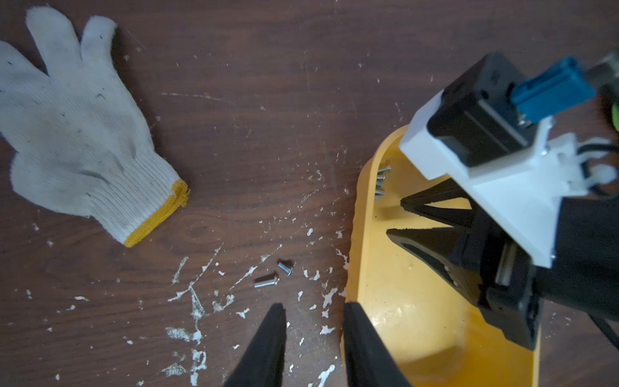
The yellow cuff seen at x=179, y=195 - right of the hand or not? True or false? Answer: False.
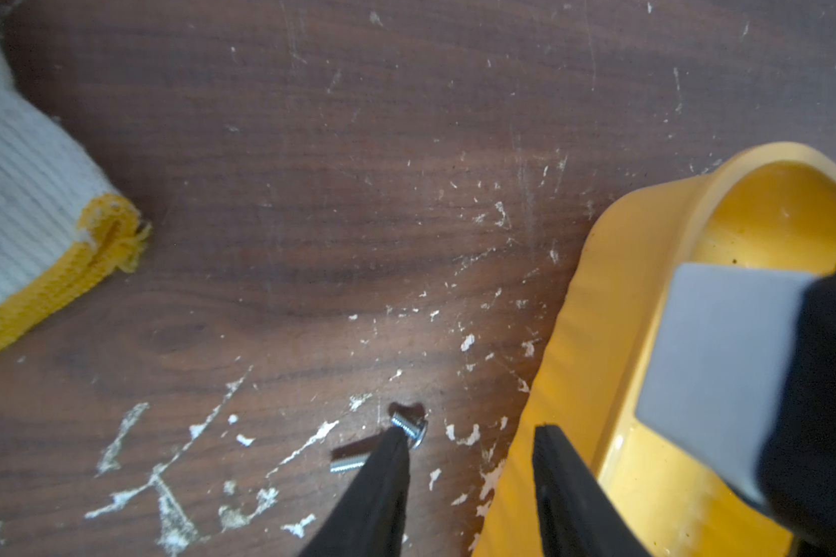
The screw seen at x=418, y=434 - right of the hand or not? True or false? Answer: False.
